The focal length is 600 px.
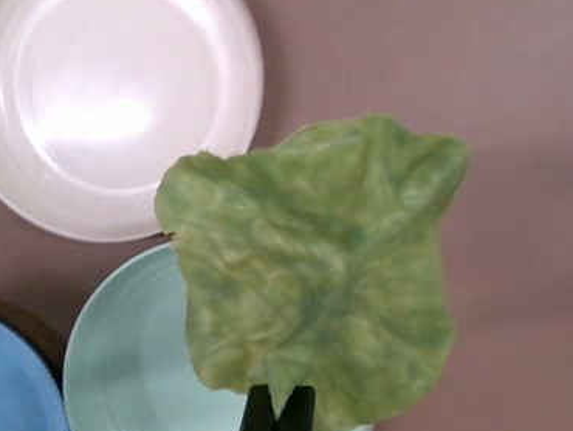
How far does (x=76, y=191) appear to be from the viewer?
1.289 feet

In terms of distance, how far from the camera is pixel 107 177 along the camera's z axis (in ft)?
1.288

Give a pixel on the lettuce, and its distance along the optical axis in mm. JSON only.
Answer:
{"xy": [318, 272], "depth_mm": 158}

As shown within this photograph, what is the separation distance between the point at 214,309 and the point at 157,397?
0.270 metres

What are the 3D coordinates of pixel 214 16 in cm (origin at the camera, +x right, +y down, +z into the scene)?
(-4.4, -12.3, 37.0)

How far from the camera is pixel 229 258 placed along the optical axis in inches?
6.34

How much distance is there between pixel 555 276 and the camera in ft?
1.239

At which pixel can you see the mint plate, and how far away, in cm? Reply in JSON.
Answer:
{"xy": [133, 382], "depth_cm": 40.6}

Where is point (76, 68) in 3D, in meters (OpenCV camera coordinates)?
(-0.134, -0.094, 0.387)

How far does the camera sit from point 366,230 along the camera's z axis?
0.158 metres

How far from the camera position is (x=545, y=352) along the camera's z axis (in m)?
0.383

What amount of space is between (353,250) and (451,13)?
0.867ft

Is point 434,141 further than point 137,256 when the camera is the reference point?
No

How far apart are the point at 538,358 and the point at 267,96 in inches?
9.64

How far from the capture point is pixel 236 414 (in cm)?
40.3

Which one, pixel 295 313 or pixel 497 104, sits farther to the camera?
pixel 497 104

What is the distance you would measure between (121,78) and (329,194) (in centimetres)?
26.8

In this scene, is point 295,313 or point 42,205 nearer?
point 295,313

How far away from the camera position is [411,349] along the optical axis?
159 millimetres

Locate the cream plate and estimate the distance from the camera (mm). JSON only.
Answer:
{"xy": [104, 75], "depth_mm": 387}
